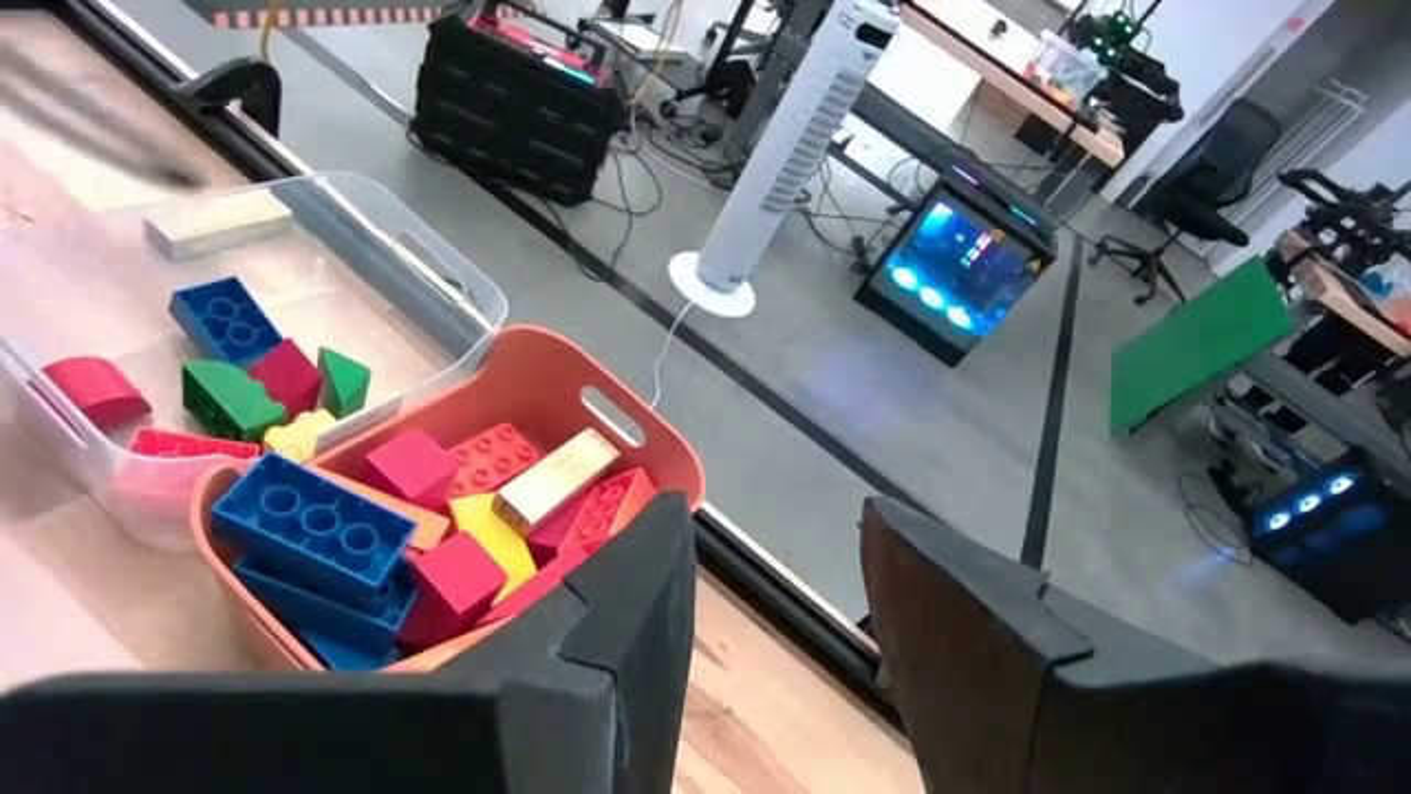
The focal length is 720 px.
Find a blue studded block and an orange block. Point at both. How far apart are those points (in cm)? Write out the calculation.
Blue studded block: pixel (287, 514), depth ≈ 26.0 cm
Orange block: pixel (433, 526), depth ≈ 31.2 cm
Gap in the image plane ≈ 3.6 cm
Depth gap = 31.2 - 26.0 = 5.2 cm
Distance = sqrt(gap in the image plane^2 + depth gap^2) = sqrt(3.6^2 + 5.2^2) = 6.3 cm
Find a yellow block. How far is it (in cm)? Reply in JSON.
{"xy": [472, 508], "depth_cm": 35.5}
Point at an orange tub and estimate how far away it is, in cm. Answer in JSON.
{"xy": [532, 382], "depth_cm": 41.3}
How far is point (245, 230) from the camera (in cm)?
45.2
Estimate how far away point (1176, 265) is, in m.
5.331
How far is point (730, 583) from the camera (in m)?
0.447
